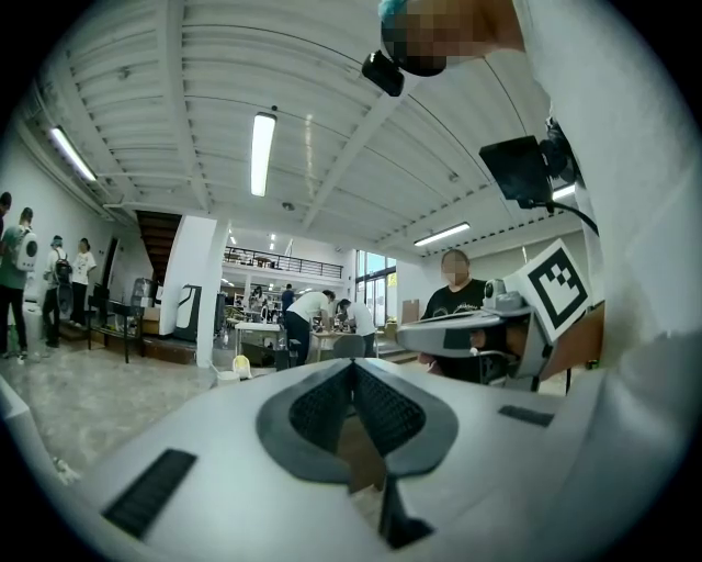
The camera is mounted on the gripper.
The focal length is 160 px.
camera proximity pixel (496, 191) vs pixel (441, 144) = Pixel (441, 144)
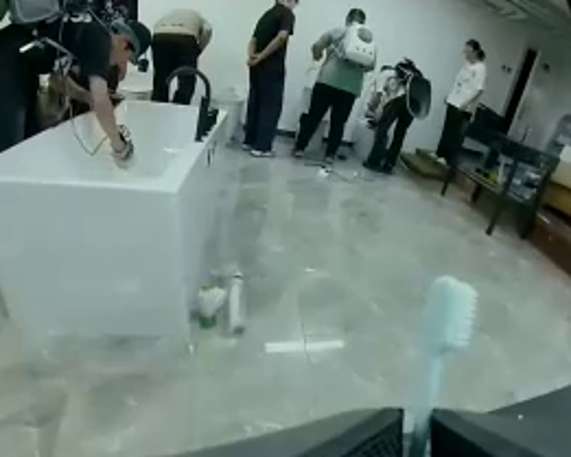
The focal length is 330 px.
camera proximity pixel (475, 276) vs pixel (399, 245) = Pixel (475, 276)
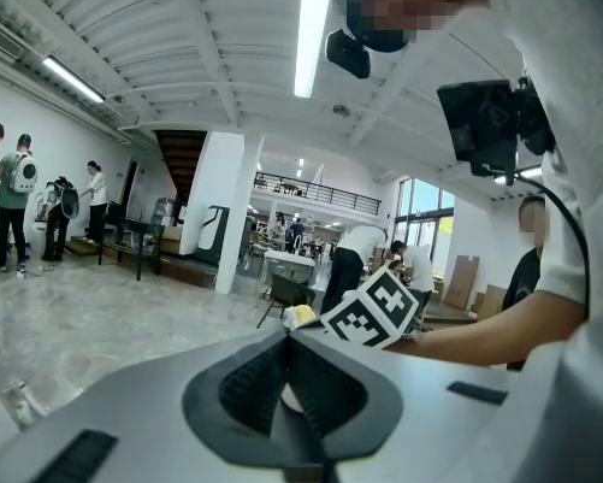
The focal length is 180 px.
camera proximity pixel (225, 190) vs pixel (190, 325) = Pixel (190, 325)
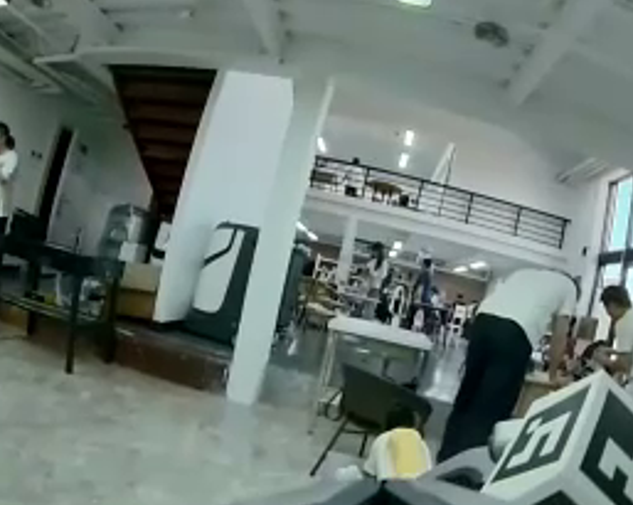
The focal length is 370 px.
camera proximity pixel (528, 173) vs pixel (232, 363) = Pixel (232, 363)
